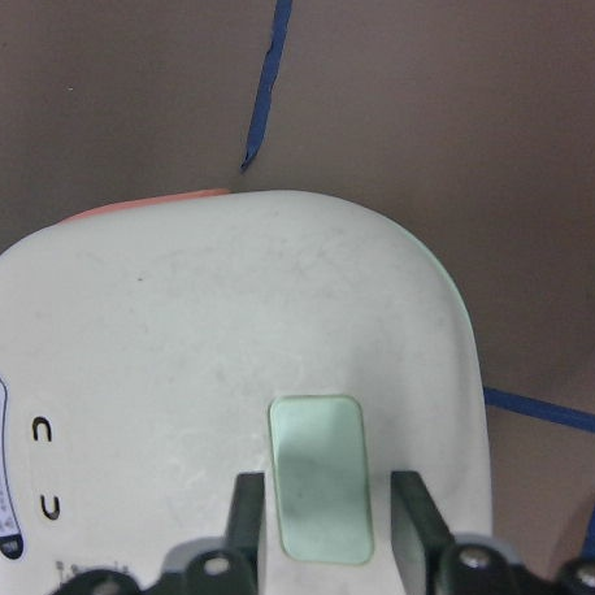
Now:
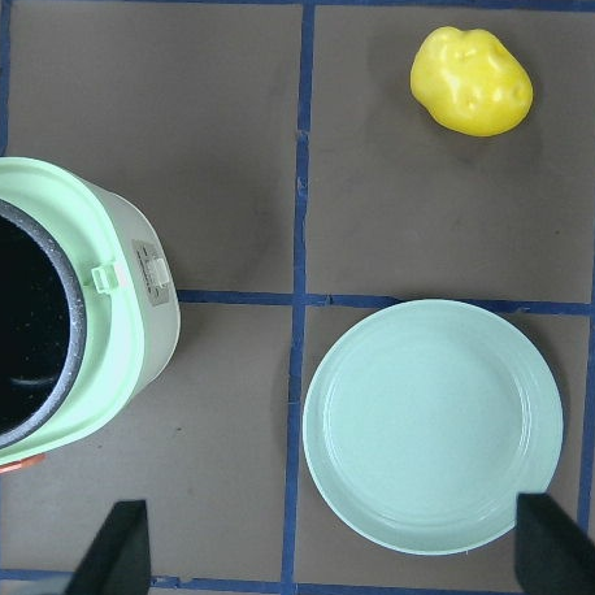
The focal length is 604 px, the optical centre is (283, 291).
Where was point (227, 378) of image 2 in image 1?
[494, 514]
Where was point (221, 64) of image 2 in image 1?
[584, 74]
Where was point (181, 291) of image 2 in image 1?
hidden
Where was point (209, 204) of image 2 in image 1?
[522, 271]
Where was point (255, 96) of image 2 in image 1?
out of view
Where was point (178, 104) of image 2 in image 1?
[506, 123]
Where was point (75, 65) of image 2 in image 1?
[372, 50]
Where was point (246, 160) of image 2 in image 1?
[591, 218]
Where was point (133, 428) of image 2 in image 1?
hidden
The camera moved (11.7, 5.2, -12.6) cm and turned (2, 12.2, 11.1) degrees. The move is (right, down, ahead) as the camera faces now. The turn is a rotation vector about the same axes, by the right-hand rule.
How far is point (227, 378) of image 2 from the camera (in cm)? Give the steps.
In image 1: (494, 514)
Lens distortion: small
With the camera's turn undone = (494, 514) rotated by (-2, -12.2, -11.1) degrees = (399, 494)
Shift in x = 399 − 227 = 172 px
Pixels from centre = 399 − 283 = 116 px
Depth = (focal length × move right − pixels from centre × move ahead) / shift = (604 × 11.7 − 116 × (-12.6)) / 172 = (7066.8 − (-1461.6)) / 172 = 8528.4 / 172 = 49.6 cm
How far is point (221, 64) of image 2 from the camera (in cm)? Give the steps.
In image 1: (584, 74)
Lens distortion: small
With the camera's turn undone = (584, 74) rotated by (-2, -12.2, -11.1) degrees = (395, 74)
Shift in x = 395 − 221 = 174 px
Pixels from centre = 395 − 283 = 112 px
Depth = (focal length × move right − pixels from centre × move ahead) / shift = (604 × 11.7 − 112 × (-12.6)) / 174 = (7066.8 − (-1411.2)) / 174 = 8478 / 174 = 48.7 cm
